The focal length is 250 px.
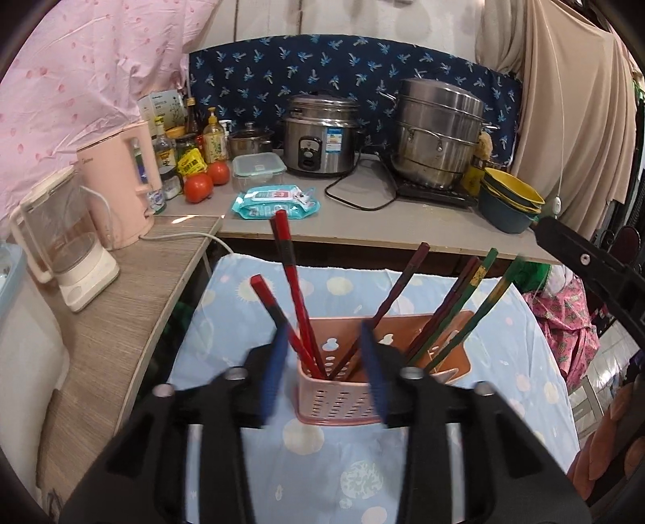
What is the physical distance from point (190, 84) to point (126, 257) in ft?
2.822

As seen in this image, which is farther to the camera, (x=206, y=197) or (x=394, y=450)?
(x=206, y=197)

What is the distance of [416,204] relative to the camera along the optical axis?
0.688 metres

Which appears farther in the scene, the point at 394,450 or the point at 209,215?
the point at 209,215

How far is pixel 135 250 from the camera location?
41.1cm

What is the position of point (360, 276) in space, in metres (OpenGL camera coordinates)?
(0.072, -0.028, -0.468)

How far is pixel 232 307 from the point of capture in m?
0.380

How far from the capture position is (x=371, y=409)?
8.89 inches

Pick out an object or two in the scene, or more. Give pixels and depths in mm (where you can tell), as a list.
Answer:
- counter (363,218): 596 mm
- blender (61,246)
- pink slotted utensil basket (343,403): 205 mm
- blue dotted tablecloth (504,363): 325 mm
- steel steamer (437,133): 559 mm
- rice cooker (323,137): 668 mm

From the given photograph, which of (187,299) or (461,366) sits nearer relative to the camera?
(461,366)

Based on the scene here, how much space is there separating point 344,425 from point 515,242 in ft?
2.343

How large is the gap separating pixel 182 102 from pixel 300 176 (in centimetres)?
67.1

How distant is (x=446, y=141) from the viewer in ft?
1.854

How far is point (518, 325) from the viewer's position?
0.390 meters

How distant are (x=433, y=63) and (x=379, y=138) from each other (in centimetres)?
43.0

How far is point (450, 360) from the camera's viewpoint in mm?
246

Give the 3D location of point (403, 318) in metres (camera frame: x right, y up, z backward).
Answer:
(0.076, -0.054, -0.223)

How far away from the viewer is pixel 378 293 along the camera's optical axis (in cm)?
43.9
